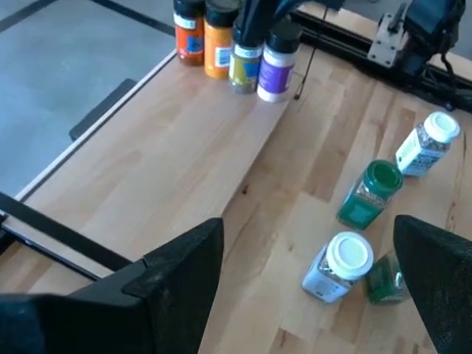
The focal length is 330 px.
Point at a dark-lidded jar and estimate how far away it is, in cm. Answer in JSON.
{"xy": [378, 184], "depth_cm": 37.7}
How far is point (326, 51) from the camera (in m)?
0.67
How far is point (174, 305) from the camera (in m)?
0.07
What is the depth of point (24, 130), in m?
1.35
